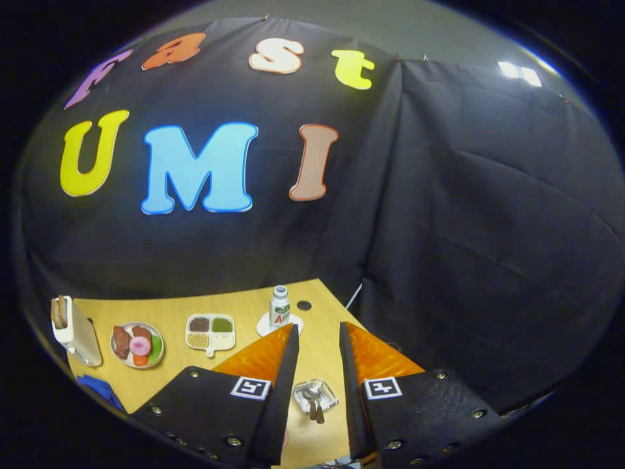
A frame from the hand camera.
Input: Which one is closer up, the wooden table near (x=241, y=306) or the bottle near (x=279, y=306)?
Output: The bottle
Input: Any idea how far the wooden table near (x=241, y=306) is from the bottle near (x=279, y=306), in centimeters?
Output: 22.7cm
Input: What's the depth to the spot at pixel (x=402, y=193), in centimeters?
Output: 80.5cm
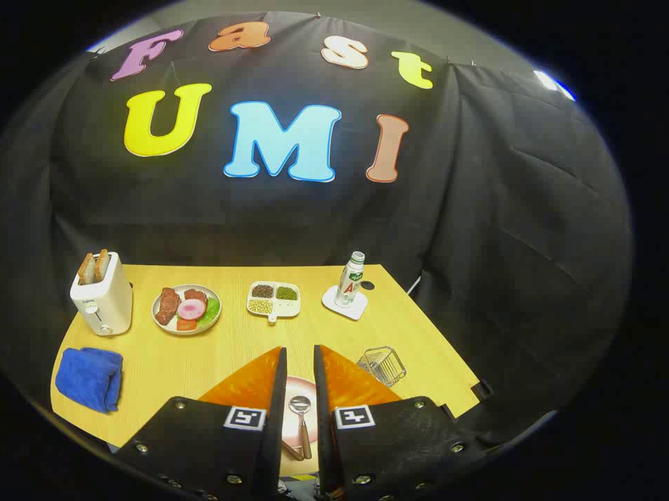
Input: Which one is closer up, the spot at pixel (x=160, y=200) or the spot at pixel (x=339, y=374)?
Output: The spot at pixel (x=339, y=374)
Input: Any idea how far the spot at pixel (x=413, y=259) is from the spot at pixel (x=122, y=247), in centimeters?
Output: 126.0cm
Input: What's the depth to the spot at pixel (x=221, y=227), in centimeters?
Output: 66.2cm
